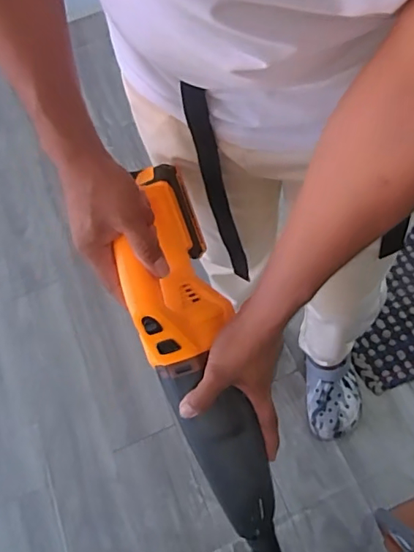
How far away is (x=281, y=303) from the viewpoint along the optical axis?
44.4 cm

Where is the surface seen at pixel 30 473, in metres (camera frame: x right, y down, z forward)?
(-0.376, 0.421, 1.077)

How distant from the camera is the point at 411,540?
92.4cm

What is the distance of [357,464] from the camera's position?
1.026m

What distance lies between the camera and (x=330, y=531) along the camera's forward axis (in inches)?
38.57

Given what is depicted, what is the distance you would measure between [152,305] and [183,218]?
141mm

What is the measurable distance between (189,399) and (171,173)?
258mm

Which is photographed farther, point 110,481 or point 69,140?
point 110,481

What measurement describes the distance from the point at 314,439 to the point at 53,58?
91.5 centimetres

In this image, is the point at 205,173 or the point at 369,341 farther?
the point at 369,341

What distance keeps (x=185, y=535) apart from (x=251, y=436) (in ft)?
1.839

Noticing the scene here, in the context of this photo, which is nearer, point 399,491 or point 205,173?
point 205,173

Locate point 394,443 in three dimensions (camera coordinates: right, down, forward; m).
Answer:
(0.393, 0.350, 1.032)

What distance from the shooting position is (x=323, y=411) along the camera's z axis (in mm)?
1042

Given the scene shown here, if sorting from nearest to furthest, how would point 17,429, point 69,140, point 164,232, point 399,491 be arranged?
point 69,140, point 164,232, point 399,491, point 17,429

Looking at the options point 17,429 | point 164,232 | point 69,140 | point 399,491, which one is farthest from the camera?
point 17,429

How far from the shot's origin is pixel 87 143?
1.485 feet

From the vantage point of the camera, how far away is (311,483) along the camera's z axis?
40.90 inches

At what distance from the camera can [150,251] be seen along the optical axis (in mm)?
468

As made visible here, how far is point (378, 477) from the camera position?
1.003 meters

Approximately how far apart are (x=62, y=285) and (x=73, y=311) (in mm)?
87

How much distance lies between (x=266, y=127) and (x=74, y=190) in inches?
7.32

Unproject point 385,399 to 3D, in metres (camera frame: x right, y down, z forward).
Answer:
(0.388, 0.269, 1.079)
